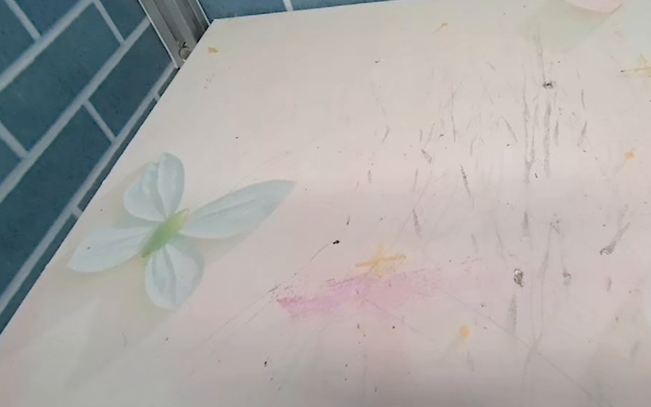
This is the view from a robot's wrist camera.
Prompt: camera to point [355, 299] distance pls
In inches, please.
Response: 8.7in

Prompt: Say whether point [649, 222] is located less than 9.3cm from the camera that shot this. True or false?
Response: false

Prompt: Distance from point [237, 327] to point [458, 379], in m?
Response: 0.102m

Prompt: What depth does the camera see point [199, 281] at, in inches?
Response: 10.2in

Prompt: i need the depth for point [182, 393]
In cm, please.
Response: 22.2cm

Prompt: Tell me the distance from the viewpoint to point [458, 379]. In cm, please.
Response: 18.2cm

